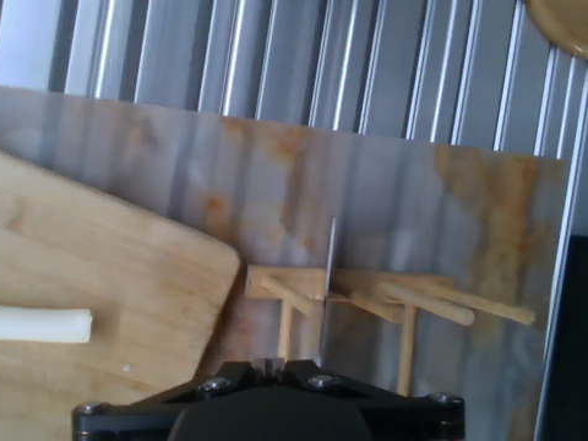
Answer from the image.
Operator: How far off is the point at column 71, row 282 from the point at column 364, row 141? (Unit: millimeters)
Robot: 217 mm
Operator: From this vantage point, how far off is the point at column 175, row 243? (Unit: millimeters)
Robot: 338 mm
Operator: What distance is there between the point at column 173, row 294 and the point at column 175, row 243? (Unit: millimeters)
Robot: 32 mm
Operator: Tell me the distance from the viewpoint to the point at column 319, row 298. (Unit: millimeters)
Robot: 377 mm
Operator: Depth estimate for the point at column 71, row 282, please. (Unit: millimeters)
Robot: 319 mm
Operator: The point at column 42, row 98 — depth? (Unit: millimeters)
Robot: 323 mm
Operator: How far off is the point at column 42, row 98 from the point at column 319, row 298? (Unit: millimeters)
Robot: 214 mm
